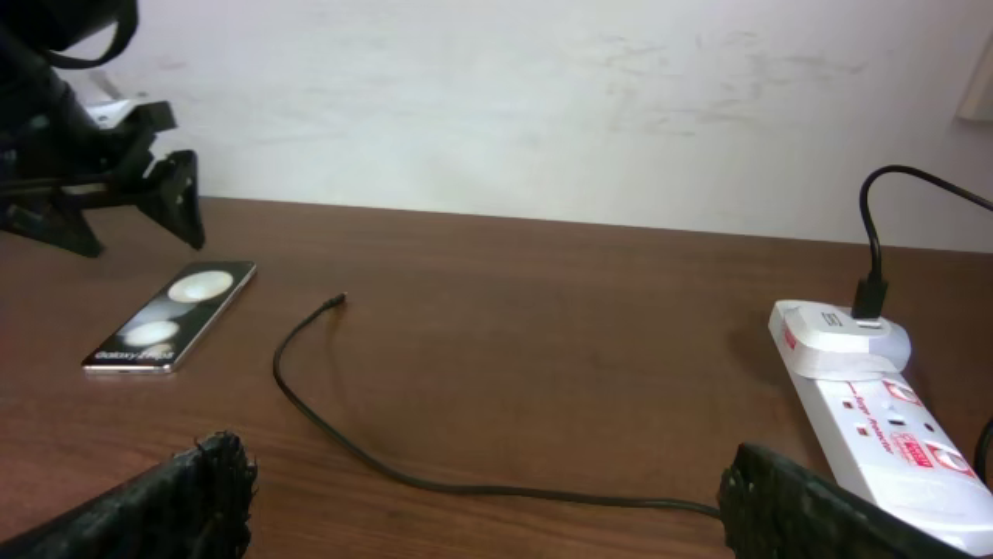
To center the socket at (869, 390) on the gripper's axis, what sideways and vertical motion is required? The gripper should go 9.4 in to the right and 5.0 in down.
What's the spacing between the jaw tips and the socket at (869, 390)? Close to 13.0 in.
